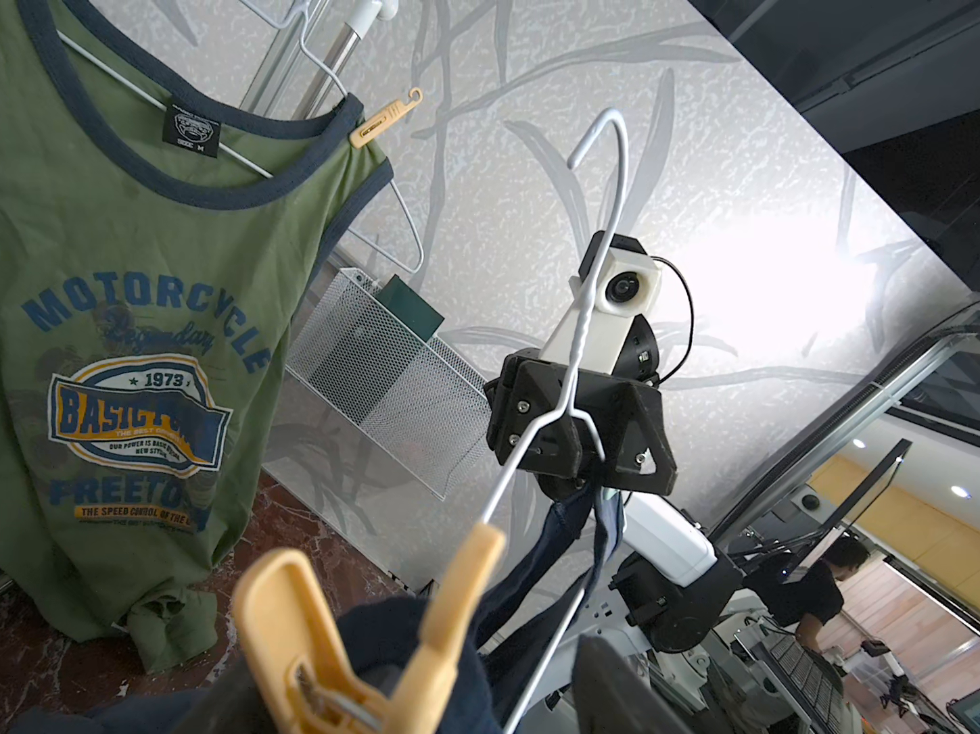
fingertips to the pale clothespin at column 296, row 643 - Left: 2.1 cm; up: 2.2 cm; back: 1.3 cm
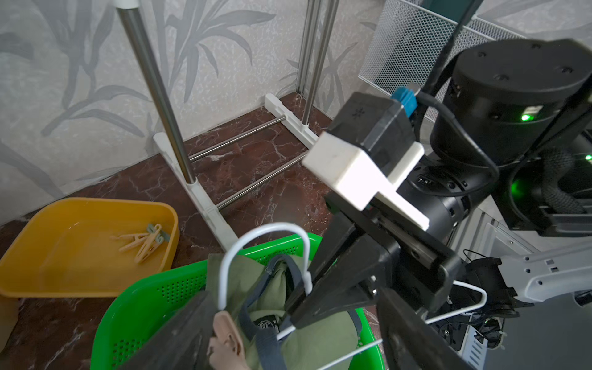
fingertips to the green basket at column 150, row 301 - Left: 23.1 cm; down: 22.0 cm; forward: 15.6 cm
